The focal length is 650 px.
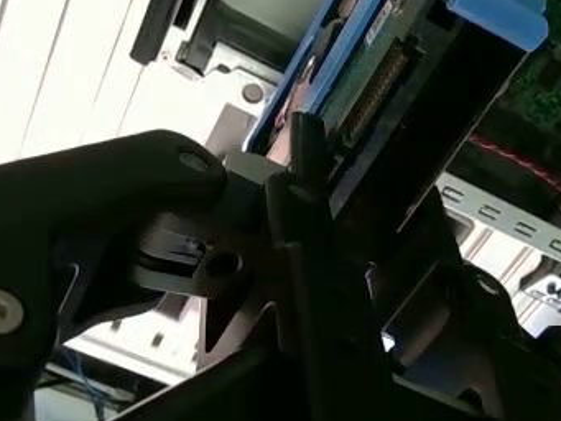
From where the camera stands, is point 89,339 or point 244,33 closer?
point 244,33

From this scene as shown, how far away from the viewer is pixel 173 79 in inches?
18.86

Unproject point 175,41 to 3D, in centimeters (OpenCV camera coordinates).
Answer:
(-4.7, -7.5, 29.5)

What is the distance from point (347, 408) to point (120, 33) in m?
0.43

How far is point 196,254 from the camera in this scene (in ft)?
0.36

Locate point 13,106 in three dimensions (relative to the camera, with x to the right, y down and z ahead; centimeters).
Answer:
(-19.9, -7.8, 49.6)

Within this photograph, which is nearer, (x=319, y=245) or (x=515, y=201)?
(x=319, y=245)

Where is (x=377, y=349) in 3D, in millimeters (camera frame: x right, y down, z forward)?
(13, 19, 86)

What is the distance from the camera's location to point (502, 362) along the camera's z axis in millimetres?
95

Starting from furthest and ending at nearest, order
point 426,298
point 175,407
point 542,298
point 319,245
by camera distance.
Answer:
point 542,298, point 426,298, point 319,245, point 175,407

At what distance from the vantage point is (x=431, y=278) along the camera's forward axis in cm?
12.7

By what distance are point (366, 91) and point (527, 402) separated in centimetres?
7.5

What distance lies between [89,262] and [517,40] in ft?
0.28

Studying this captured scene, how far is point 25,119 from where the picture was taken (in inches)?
19.73

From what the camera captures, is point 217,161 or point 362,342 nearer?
point 362,342

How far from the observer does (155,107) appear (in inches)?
19.29

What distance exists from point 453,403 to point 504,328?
0.03m

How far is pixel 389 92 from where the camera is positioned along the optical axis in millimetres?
135

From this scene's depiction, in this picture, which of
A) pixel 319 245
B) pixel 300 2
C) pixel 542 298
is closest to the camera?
pixel 319 245

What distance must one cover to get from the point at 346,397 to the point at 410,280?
59 millimetres

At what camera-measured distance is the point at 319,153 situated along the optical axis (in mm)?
136

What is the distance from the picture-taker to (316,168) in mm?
130
